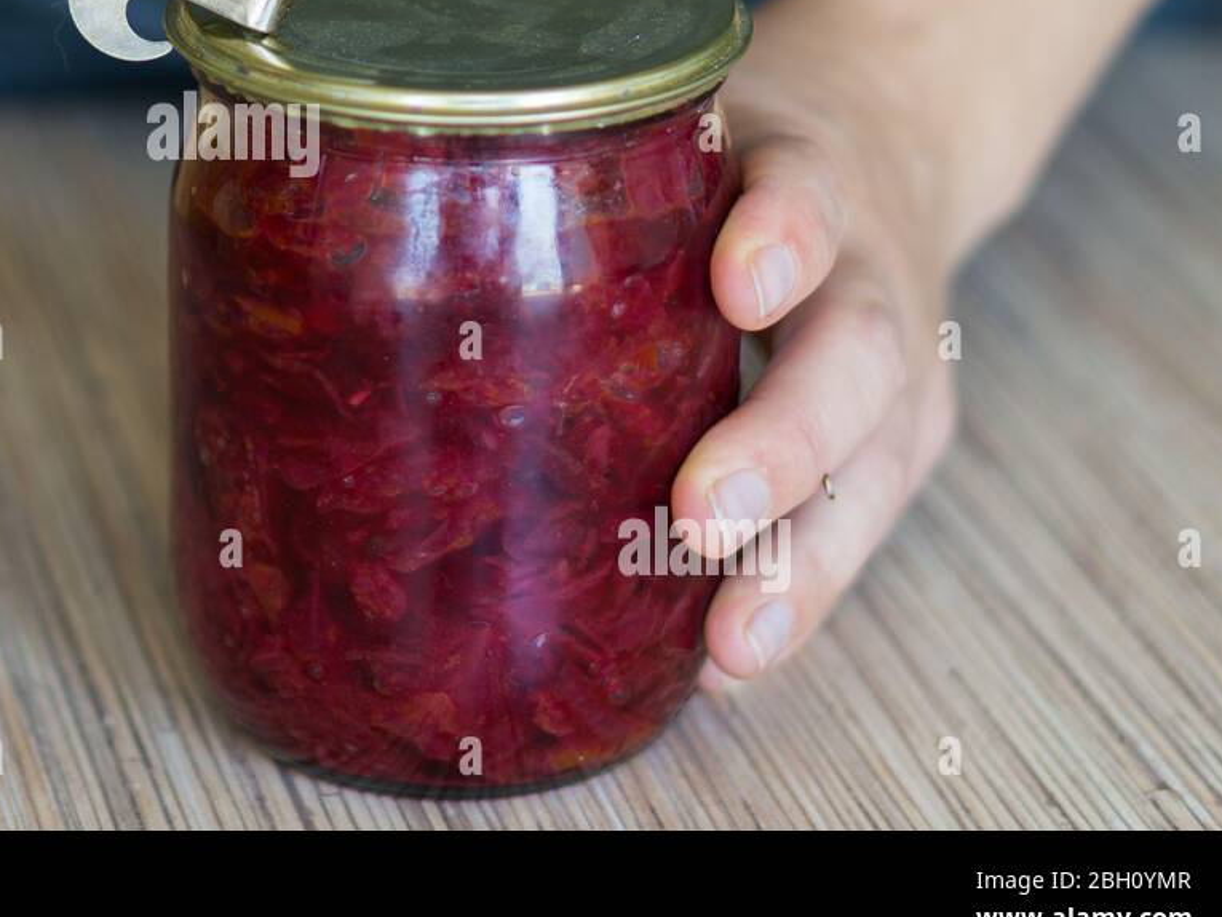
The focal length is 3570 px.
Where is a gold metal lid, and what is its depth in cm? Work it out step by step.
Location: (481, 31)
Opposite edges: (170, 39), (751, 21)
Size in pixels = √((751 − 170)² + (39 − 21)²) = 581 px
Physical size ≈ 8.7 cm
Depth = focal length × physical size ÷ size in pixels = 3570 × 8.7 ÷ 581 = 53.5 cm
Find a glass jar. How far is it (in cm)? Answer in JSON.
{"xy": [449, 355], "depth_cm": 52.5}
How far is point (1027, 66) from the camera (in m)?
0.689
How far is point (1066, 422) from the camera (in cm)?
67.2
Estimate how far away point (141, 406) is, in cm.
68.0
